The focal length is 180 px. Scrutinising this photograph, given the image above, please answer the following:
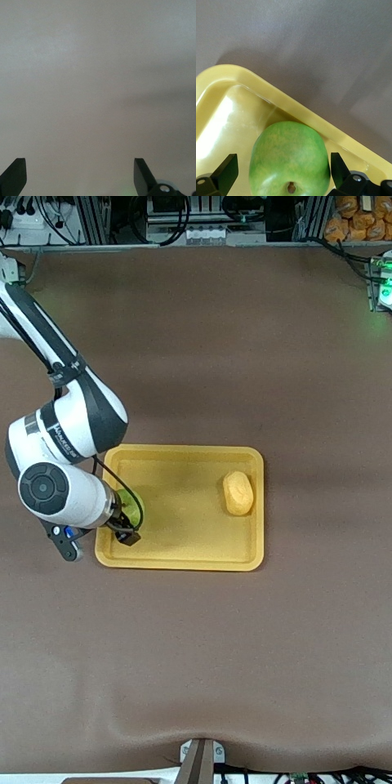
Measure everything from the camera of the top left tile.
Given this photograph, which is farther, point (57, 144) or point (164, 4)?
point (57, 144)

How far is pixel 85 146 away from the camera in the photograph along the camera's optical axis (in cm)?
65.3

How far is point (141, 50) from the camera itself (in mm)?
578

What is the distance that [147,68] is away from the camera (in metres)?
0.59

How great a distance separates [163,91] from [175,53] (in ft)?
0.40

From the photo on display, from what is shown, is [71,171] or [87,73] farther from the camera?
[71,171]

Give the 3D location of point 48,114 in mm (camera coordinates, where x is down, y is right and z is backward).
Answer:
(57, -173, -636)

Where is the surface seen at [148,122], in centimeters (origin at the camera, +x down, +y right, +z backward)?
(8.3, 17.0, -62.3)

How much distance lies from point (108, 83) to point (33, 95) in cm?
26.1

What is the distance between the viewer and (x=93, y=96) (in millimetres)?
615

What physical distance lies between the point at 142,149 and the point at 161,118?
0.13m

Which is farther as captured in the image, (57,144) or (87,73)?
(57,144)

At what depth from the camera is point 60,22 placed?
57.2 cm

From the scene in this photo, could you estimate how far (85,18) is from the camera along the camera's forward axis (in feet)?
1.86

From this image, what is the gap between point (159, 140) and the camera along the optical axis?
634mm

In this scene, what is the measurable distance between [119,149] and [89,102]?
7.85 inches

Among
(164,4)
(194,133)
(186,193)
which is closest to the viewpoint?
(164,4)

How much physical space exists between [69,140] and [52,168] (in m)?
0.14

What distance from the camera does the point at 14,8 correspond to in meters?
0.57

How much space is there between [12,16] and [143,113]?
20.76 inches

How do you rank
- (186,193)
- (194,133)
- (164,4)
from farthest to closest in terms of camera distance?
(186,193)
(194,133)
(164,4)

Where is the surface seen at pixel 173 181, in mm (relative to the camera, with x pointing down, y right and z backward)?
(300, 274, -662)

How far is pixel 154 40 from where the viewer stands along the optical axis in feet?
1.87
